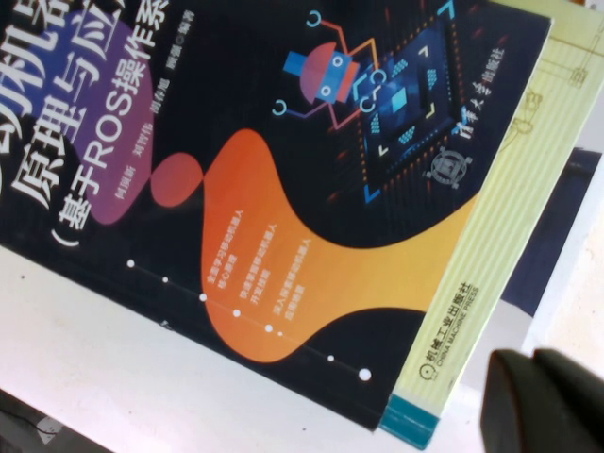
Q: i need the depth for the spot at pixel (x=338, y=332)
(in centimetres) Just the number.
A: 23.2
Q: Please report the distance between the lens and the spot at pixel (x=290, y=151). (in centimetres) Just the number.
A: 24.0
Q: Estimate depth: the spot at pixel (x=271, y=385). (in centimetres) Just the number.
A: 34.3
Q: Let me know how far beyond the spot at pixel (x=517, y=120) the spot at pixel (x=311, y=438) sits along the viewing direction. (in centimetres) Just the number.
A: 10.0
Q: I need to know which is nearer the camera, the spot at pixel (x=534, y=340) or the spot at pixel (x=131, y=325).
A: spot at pixel (x=534, y=340)
Q: Please give distance of the spot at pixel (x=517, y=120) from the spot at pixel (x=131, y=325). (in centimetres) Just the number.
A: 25.6
